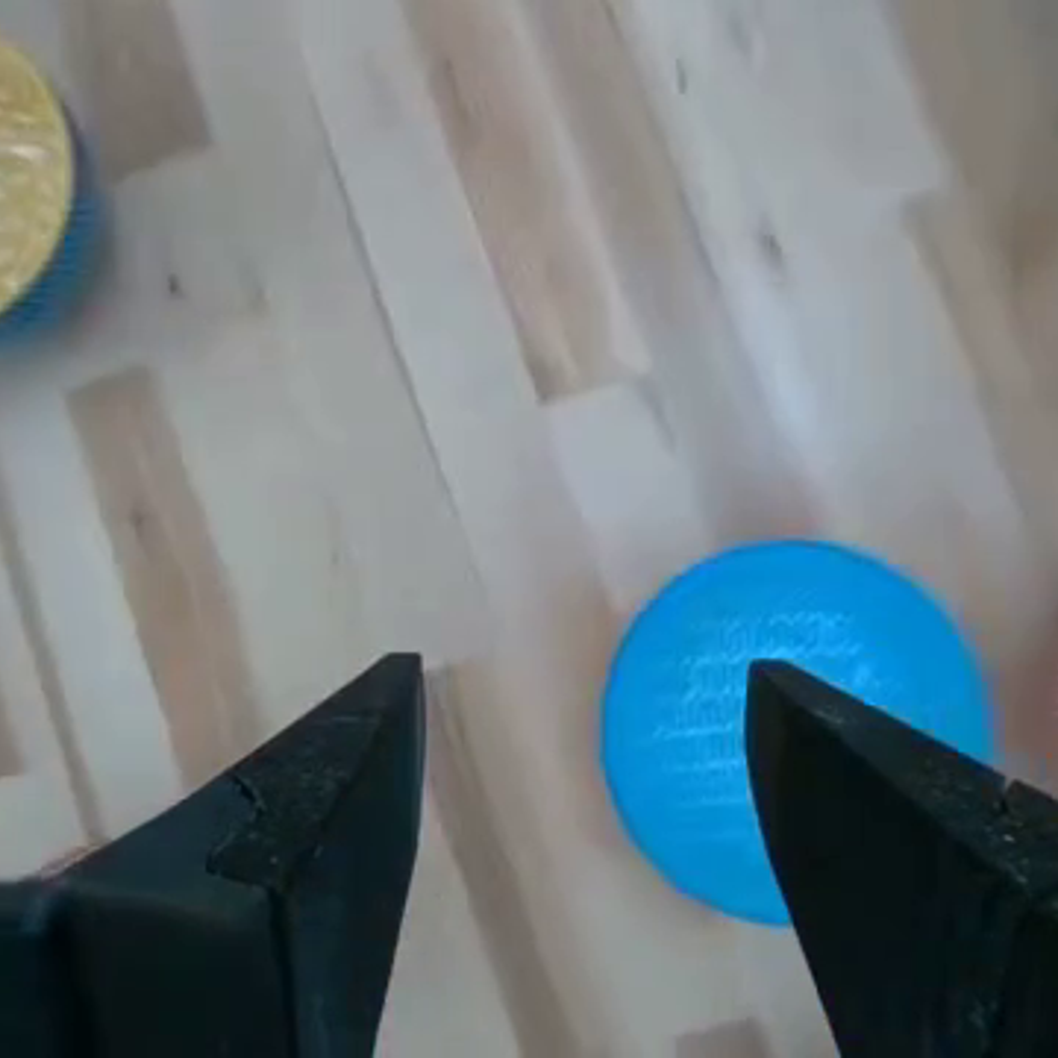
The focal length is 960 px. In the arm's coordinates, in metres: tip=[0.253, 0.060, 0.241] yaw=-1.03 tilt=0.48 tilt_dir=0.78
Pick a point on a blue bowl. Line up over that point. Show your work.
Blue bowl: at (689, 718)
Going straight down, the gripper lands at: (615, 661)
Error right in the image: about 0.022 m
Error up in the image: about -0.017 m
Image right, in the arm's axes = (cos(yaw), sin(yaw)) = (cos(-1.03), sin(-1.03)) = (0.515, -0.857)
Image up, in the arm's axes = (-sin(yaw), cos(yaw)) = (0.857, 0.515)
Move = error right * image right + error up * image up = 0.022 * (0.515, -0.857) + (-0.017) * (0.857, 0.515) = (-0.003, -0.028) m
Goal = tip + move = (0.253, 0.060) + (-0.003, -0.028) = (0.250, 0.032) m
Distance to move = sqrt((-0.003)^2 + (-0.028)^2) = 0.028 m
Lined up already (within 0.02 m)? 0.028 >= 0.02, so no
